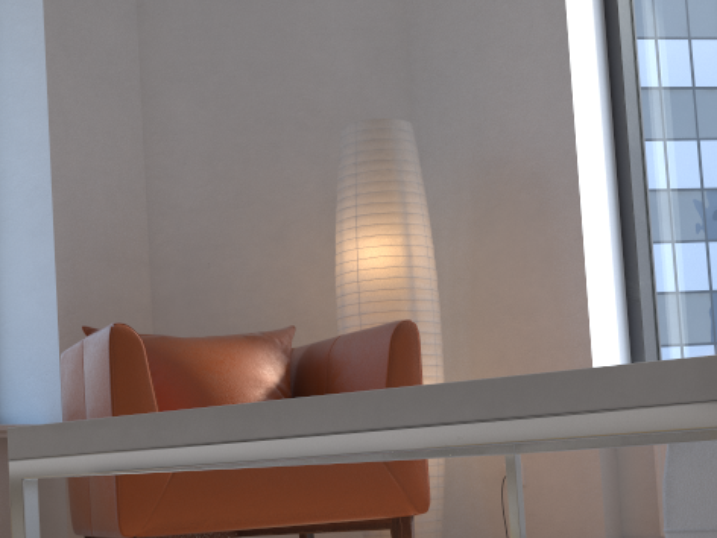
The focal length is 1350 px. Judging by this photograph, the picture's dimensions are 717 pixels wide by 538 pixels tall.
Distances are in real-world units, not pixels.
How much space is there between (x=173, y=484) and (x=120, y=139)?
1.75m

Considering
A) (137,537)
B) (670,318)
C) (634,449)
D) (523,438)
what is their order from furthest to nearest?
(670,318), (634,449), (137,537), (523,438)

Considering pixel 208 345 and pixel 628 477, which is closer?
pixel 208 345

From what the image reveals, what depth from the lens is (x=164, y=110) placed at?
4.89 metres

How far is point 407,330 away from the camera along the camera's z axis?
3.70 m

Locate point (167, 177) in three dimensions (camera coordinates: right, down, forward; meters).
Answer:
(-0.68, -0.32, 4.86)

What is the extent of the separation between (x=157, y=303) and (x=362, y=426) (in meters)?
3.72

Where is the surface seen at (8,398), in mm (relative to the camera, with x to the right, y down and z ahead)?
(-1166, 434, 4487)

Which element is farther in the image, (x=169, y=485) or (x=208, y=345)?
(x=208, y=345)

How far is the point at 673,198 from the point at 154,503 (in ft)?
8.12

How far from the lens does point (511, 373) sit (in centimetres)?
474

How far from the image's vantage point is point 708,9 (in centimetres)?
495

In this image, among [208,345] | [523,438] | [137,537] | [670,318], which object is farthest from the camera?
[670,318]

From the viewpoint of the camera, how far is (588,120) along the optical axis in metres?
4.80

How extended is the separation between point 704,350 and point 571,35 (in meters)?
1.21

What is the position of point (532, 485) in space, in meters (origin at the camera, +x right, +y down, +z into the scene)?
(0.61, 0.75, 4.65)

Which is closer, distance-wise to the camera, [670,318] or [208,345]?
[208,345]

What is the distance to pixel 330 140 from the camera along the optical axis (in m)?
4.99

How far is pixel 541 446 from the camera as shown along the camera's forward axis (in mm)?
2198

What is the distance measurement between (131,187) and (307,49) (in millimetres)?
841

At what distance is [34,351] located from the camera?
4.44m

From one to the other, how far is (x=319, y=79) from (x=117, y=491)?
216 centimetres

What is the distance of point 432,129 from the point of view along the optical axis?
5014mm
